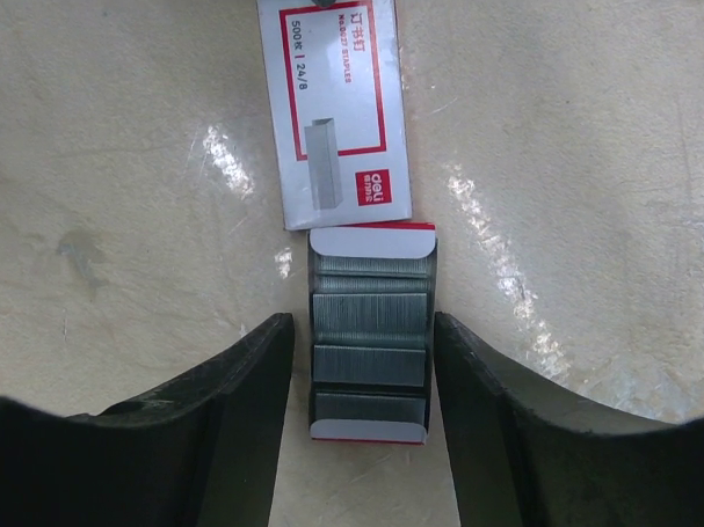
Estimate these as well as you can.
Question: How much distance lies between the point at [82, 158] and the point at [695, 292], point to point (cm)?
Answer: 20.5 cm

Question: Checking: how far is the point at [586, 119] from my camera right now (cm)?
Answer: 13.9 cm

Question: Report the depth value at the point at [219, 410]. Give it in cm.
Answer: 7.6 cm

Question: Estimate depth: the point at [376, 258]. Give it in cm.
Answer: 13.8 cm

